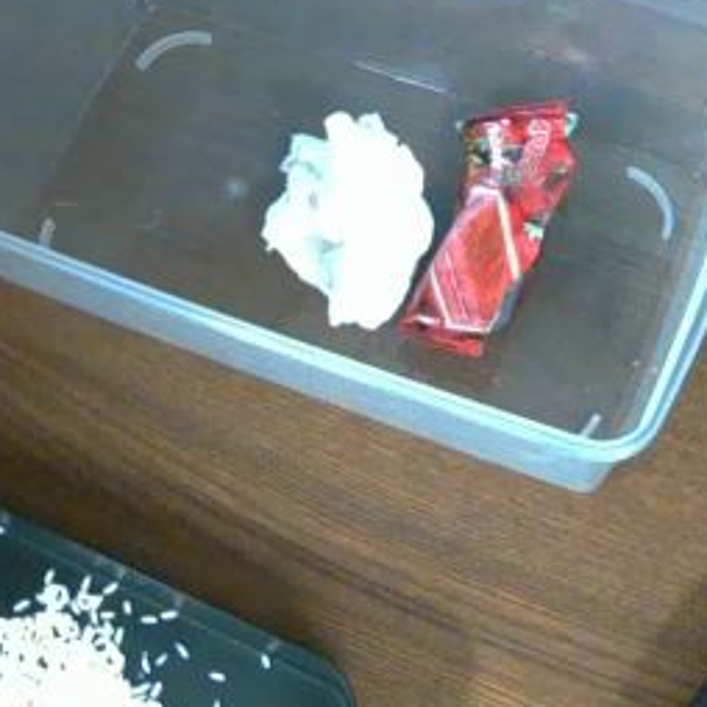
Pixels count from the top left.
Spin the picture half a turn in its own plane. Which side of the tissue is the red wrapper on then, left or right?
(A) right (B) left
B
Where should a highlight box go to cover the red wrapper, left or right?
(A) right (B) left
A
